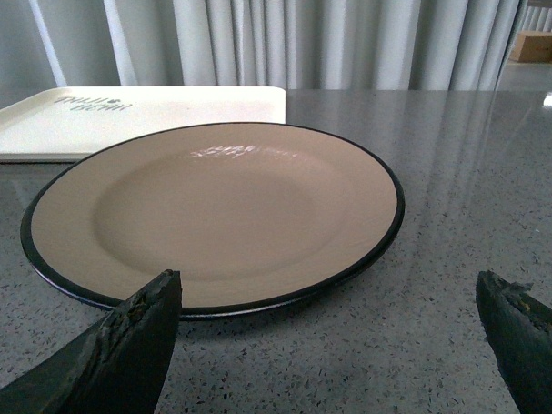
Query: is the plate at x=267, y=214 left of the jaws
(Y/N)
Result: Y.
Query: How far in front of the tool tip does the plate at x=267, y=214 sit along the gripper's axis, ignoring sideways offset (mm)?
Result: Around 149 mm forward.
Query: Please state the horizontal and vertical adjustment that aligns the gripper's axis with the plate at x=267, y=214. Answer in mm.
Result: It's 26 mm left and 72 mm down in the gripper's frame.
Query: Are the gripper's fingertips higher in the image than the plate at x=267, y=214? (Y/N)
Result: N.
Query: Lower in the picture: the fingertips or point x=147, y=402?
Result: Point x=147, y=402 is lower in the picture.
